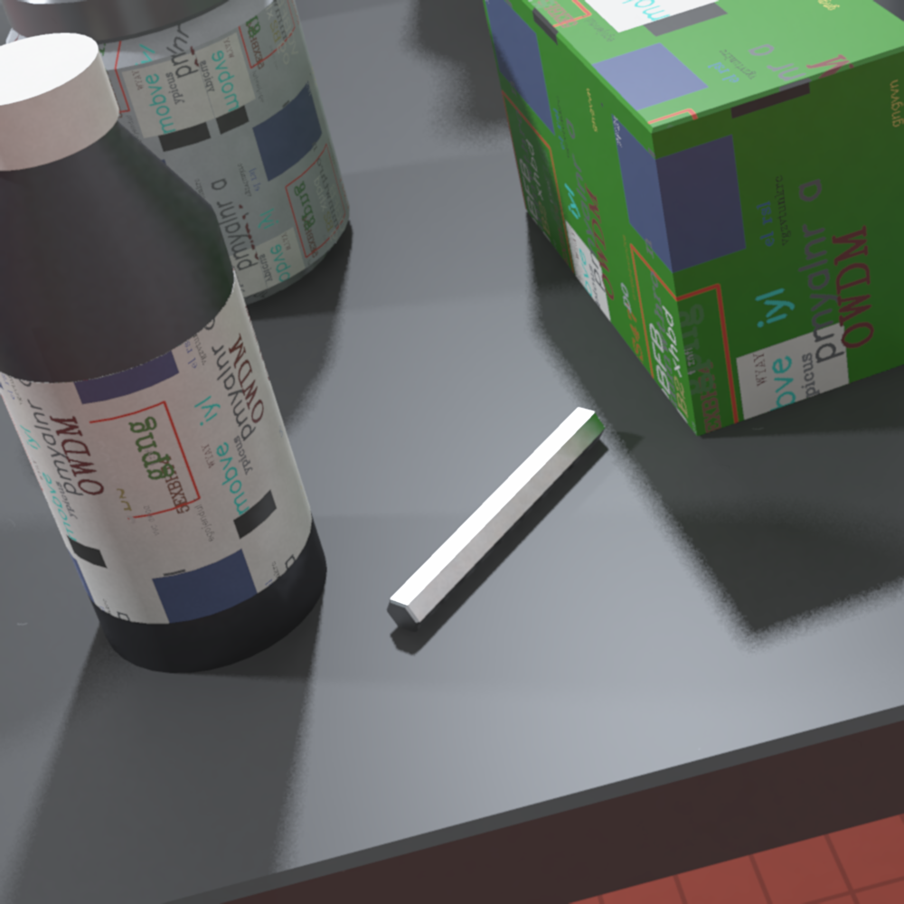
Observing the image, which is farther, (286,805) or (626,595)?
(626,595)

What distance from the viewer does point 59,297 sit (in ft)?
1.100

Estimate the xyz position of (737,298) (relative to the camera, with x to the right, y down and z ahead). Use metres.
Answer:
(0.064, -0.034, 0.401)

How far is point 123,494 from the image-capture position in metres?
0.360

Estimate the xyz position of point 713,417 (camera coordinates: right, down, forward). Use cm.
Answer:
(6.1, -0.8, 41.7)

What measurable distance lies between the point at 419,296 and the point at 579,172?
7.1 centimetres

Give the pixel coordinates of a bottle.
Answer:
(141, 380)

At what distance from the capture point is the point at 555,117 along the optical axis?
450mm

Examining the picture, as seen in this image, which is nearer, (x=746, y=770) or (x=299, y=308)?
(x=746, y=770)

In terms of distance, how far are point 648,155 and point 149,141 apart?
155mm

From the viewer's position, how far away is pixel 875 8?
1.301 feet

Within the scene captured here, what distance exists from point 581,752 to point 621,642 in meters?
0.031

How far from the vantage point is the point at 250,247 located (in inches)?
19.57

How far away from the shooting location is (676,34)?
0.407 metres

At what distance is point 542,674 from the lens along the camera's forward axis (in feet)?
1.203

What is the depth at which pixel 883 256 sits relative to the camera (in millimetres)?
407

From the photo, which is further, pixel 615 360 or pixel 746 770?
pixel 615 360

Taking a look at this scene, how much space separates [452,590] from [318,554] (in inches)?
1.30
